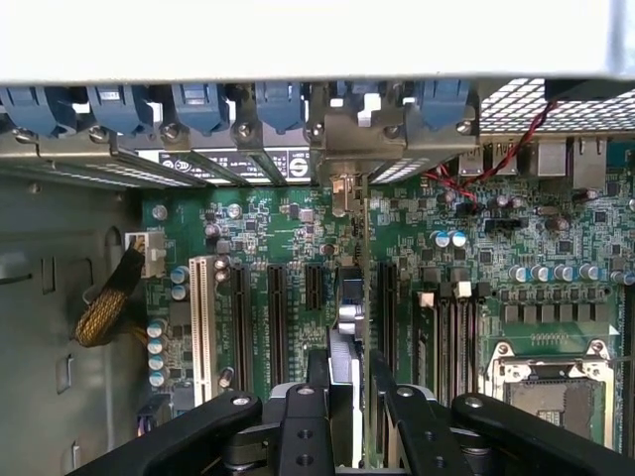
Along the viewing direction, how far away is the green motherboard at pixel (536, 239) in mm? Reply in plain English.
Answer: The range from the camera to the green motherboard at pixel (536, 239) is 221 mm.
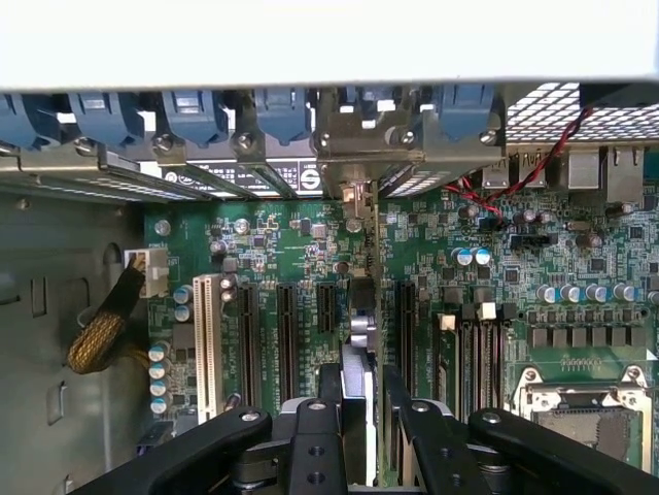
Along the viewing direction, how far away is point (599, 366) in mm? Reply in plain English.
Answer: The range from the camera to point (599, 366) is 215 mm.
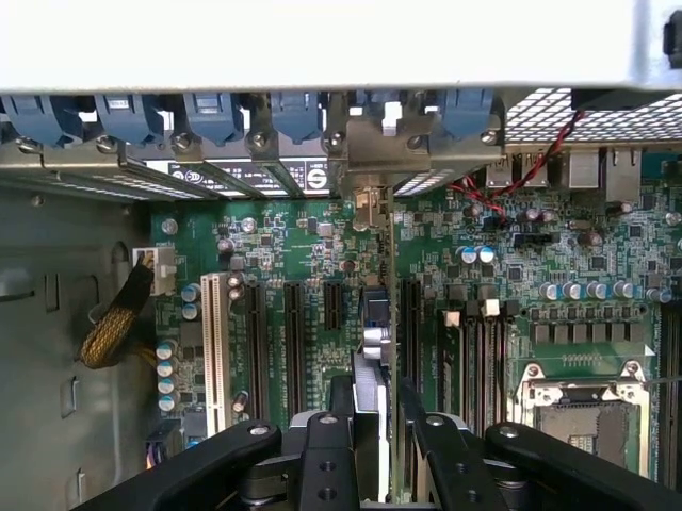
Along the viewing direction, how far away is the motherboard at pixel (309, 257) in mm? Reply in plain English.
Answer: The range from the camera to the motherboard at pixel (309, 257) is 223 mm.
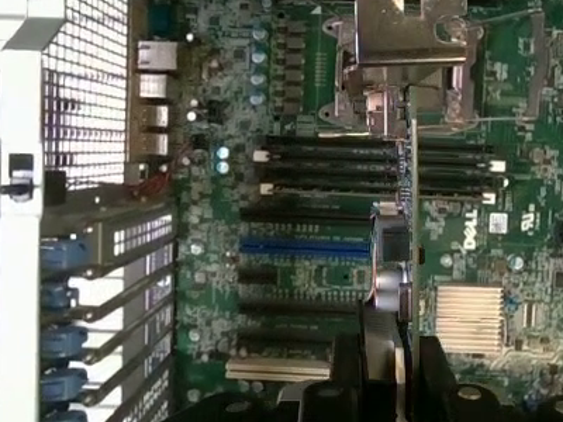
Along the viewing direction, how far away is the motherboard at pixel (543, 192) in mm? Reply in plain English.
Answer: The range from the camera to the motherboard at pixel (543, 192) is 340 mm.
